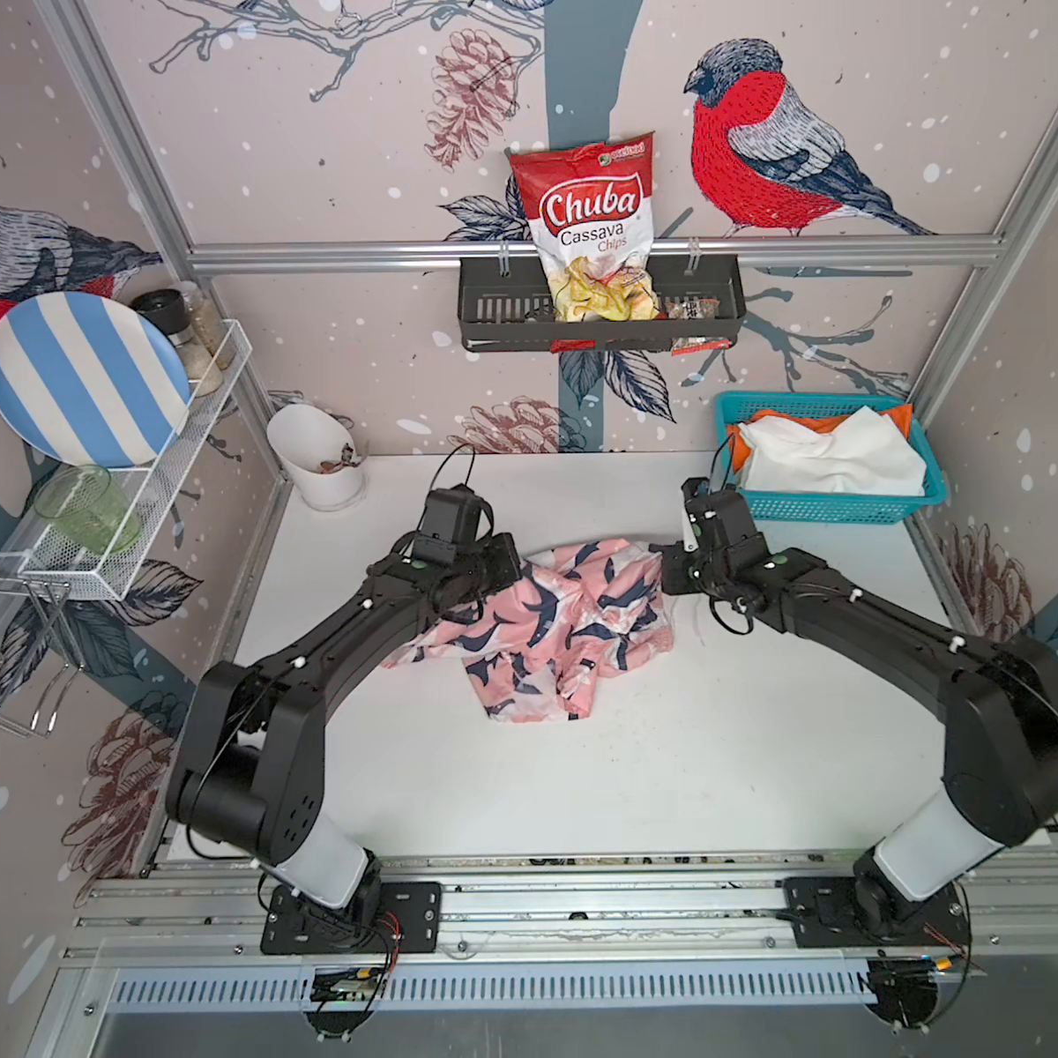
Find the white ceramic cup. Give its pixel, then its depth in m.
(317, 450), 1.098 m
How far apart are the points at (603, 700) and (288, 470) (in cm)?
63.4
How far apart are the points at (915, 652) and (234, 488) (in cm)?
106.5
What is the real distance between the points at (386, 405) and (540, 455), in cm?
31.1
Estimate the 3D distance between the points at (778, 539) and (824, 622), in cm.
54.4
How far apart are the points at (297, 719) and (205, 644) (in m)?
0.67
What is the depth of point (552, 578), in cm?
92.3
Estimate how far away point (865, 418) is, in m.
1.13
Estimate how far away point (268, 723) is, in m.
0.49
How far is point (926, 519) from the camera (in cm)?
119.0
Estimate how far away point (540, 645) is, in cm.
94.1
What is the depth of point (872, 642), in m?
0.54
